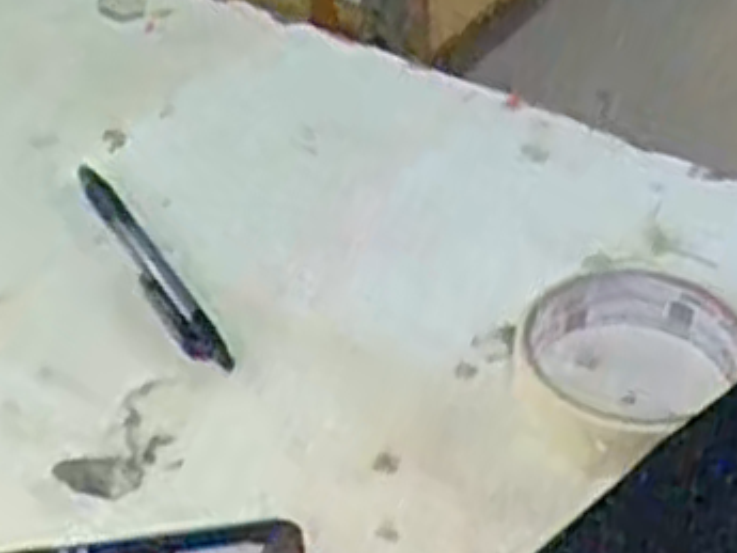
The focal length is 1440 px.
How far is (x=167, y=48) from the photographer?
70.4 centimetres

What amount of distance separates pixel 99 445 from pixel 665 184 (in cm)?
26.0

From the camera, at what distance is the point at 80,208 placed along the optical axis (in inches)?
24.20

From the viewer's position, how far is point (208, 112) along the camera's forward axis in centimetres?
66.6

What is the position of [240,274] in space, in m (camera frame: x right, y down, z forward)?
(-0.051, -0.001, 0.589)

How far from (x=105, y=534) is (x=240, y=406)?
0.227ft

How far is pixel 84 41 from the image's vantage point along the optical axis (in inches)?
28.01

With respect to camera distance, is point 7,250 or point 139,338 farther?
point 7,250

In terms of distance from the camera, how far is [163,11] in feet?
2.386

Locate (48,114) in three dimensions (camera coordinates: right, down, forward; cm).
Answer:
(-14.5, -7.4, 67.0)

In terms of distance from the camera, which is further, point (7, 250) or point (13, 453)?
point (7, 250)

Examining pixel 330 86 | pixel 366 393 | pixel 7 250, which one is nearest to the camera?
pixel 366 393

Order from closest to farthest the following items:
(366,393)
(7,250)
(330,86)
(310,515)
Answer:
(310,515), (366,393), (7,250), (330,86)

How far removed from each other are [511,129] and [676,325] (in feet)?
0.503

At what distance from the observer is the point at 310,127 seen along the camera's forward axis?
0.666 m

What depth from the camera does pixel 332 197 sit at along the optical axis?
646 millimetres

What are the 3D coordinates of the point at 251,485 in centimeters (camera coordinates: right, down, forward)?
(-3.9, 7.0, 49.5)

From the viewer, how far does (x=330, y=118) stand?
670mm

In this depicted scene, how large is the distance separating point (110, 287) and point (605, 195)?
209 mm

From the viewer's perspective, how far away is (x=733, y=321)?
52.1 centimetres

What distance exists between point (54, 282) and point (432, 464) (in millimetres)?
181

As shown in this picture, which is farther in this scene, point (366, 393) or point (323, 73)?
point (323, 73)

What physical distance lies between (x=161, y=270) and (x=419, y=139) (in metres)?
0.144
